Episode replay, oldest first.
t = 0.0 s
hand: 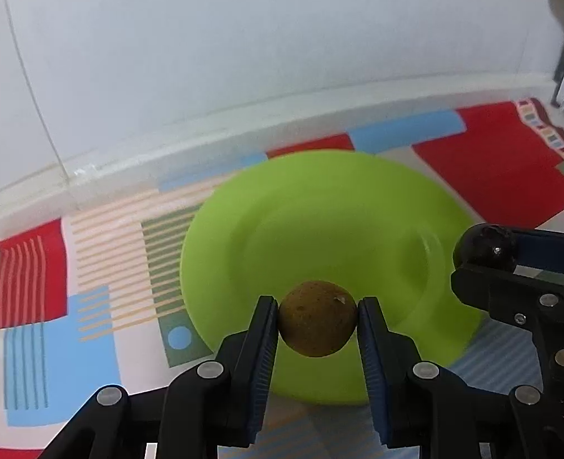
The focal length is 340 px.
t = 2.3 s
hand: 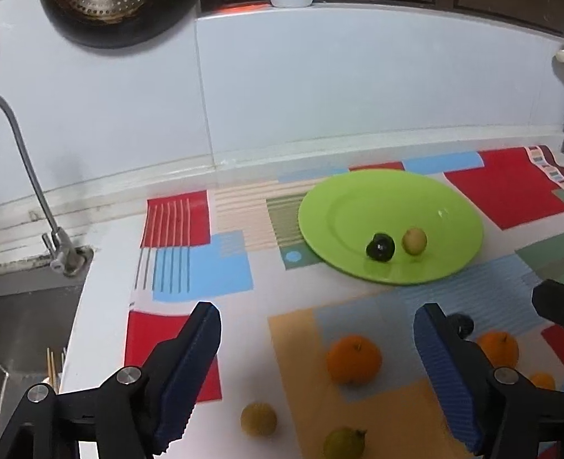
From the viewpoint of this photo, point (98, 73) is 35.3 centimetres away.
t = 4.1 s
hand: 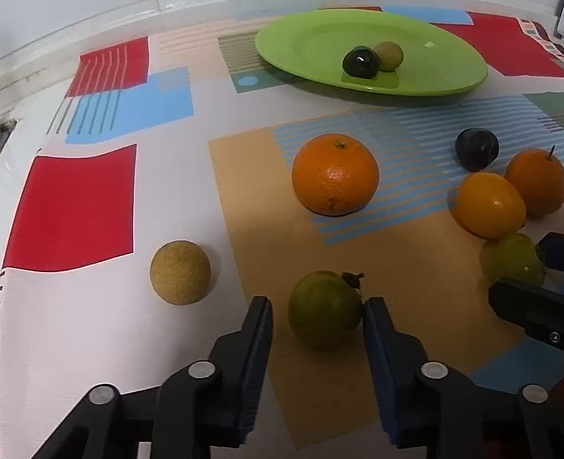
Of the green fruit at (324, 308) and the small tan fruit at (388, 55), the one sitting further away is the small tan fruit.
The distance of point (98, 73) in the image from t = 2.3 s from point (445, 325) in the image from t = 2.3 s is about 44.5 centimetres.
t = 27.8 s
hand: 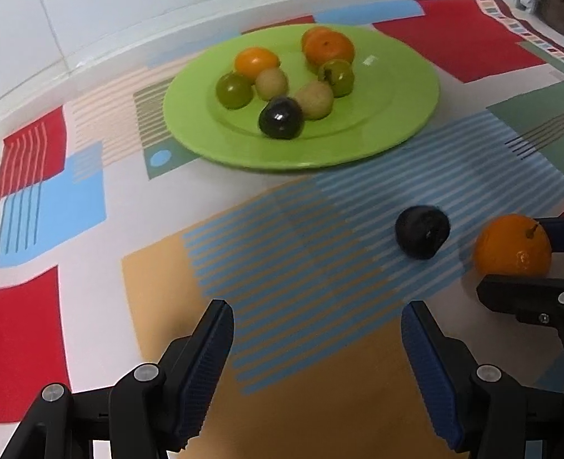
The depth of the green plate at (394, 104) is 22.6 centimetres.
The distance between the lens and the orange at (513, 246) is 12.2 centimetres.
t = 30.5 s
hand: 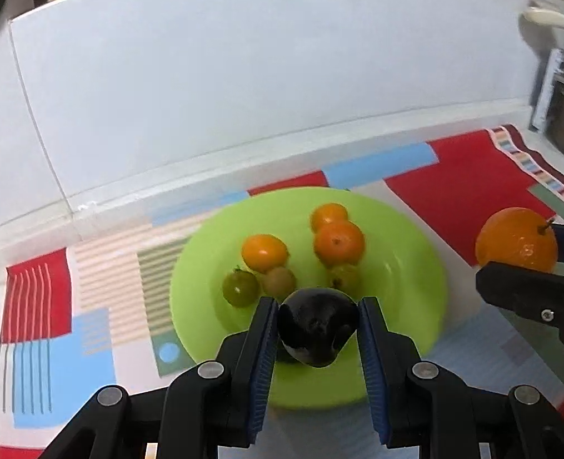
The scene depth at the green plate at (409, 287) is 25.1 centimetres.
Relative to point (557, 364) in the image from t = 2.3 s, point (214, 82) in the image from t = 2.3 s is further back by 18.2 centimetres.
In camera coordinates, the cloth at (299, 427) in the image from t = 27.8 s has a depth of 12.6 centimetres.
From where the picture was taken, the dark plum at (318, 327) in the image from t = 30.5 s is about 10.5 centimetres away.
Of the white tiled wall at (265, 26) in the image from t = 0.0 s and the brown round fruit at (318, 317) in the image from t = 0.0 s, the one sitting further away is the white tiled wall.
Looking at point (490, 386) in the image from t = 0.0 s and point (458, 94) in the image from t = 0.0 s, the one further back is point (458, 94) in the image from t = 0.0 s.
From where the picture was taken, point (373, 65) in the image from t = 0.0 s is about 30.7 centimetres away.
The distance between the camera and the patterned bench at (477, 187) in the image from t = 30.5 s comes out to 35.6 centimetres.
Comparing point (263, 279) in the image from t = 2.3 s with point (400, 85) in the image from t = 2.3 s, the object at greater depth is point (400, 85) in the image from t = 2.3 s.
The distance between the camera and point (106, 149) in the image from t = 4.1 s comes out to 21.5 centimetres.
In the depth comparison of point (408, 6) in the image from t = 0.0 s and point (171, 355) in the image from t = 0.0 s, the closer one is point (171, 355) in the image from t = 0.0 s.
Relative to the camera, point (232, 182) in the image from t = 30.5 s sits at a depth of 34.4 centimetres.
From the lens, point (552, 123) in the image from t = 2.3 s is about 52.0 centimetres away.
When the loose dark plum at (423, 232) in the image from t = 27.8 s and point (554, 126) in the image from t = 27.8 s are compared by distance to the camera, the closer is the loose dark plum at (423, 232) in the image from t = 27.8 s.
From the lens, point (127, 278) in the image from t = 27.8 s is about 18.0 centimetres away.
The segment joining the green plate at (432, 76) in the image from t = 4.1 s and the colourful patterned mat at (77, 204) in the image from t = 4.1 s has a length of 28.3 centimetres.
